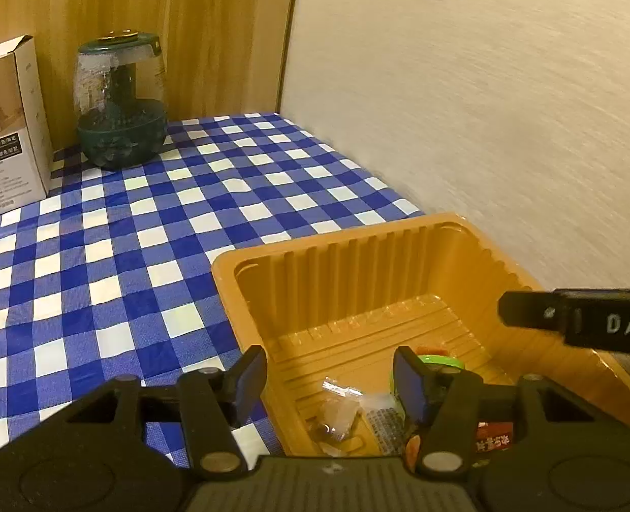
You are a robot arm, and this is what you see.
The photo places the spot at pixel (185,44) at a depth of four hundred seventy-five millimetres.
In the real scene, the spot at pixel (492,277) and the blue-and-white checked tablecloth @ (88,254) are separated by three hundred forty-nine millimetres, point to point.
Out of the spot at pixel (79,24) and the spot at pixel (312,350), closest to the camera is the spot at pixel (312,350).
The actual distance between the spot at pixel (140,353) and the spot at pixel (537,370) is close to two hundred eighty-five millimetres.
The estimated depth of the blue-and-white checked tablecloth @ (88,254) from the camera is three hundred five millimetres.
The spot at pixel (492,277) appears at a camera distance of two hundred seventy-one millimetres.
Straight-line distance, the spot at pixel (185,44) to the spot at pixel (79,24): one hundred sixty-eight millimetres.
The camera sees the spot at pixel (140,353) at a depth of two hundred thirty-nine millimetres.
